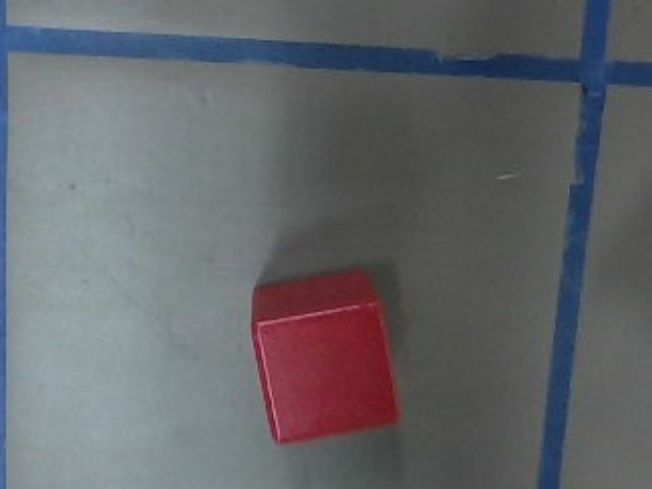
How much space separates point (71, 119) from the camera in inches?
14.47

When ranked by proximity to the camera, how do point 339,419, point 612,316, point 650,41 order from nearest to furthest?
point 339,419 < point 650,41 < point 612,316

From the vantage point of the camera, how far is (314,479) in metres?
0.413

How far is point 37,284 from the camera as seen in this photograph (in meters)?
0.383

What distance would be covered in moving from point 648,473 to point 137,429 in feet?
0.740

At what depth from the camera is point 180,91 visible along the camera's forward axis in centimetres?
36.8

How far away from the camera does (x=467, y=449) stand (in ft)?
1.356

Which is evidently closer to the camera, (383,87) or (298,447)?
(383,87)

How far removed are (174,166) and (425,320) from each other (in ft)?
0.403

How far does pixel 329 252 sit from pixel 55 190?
114 millimetres

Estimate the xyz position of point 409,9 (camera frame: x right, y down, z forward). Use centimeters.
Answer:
(3.2, -9.1, 36.7)

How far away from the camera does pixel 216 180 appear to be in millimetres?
378

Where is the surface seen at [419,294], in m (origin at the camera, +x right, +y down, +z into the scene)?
(0.039, 0.021, 0.395)

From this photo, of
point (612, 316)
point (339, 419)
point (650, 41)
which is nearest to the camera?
point (339, 419)

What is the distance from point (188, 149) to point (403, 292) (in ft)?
0.350

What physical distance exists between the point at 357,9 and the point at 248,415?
17.5 centimetres

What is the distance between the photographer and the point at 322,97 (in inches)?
14.67

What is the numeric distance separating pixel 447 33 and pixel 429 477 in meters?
0.190

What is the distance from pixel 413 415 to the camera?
40.8 centimetres

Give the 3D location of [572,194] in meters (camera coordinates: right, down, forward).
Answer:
(0.100, -0.021, 0.390)

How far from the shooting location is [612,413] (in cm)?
41.5

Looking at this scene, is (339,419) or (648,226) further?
(648,226)

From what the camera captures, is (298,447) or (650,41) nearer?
(650,41)
